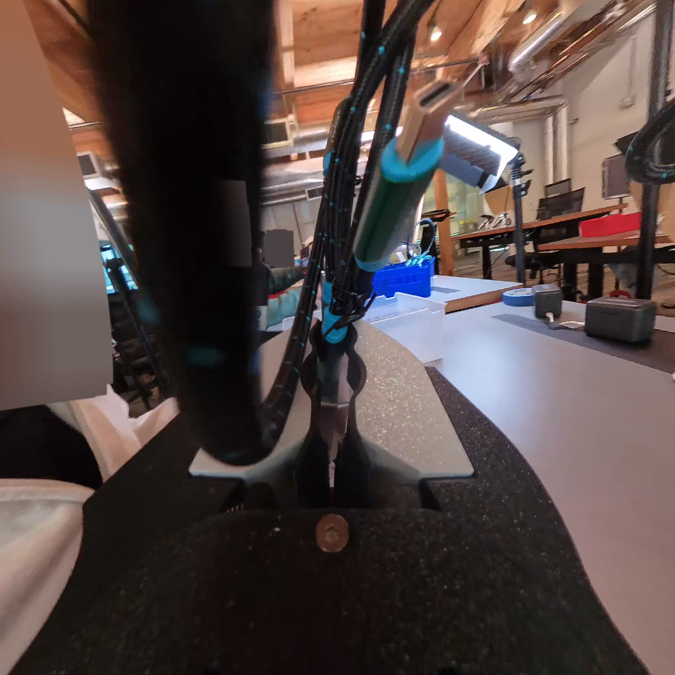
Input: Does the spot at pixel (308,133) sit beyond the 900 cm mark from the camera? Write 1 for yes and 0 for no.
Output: 0
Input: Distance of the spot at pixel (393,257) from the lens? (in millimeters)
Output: Close to 1347 mm.
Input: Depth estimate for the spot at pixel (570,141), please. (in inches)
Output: About 181 in.
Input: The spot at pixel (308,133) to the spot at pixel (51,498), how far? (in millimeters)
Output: About 5139 mm apart.
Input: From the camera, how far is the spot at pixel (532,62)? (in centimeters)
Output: The depth is 372 cm.
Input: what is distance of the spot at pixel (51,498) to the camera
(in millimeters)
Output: I'd say 175 mm.
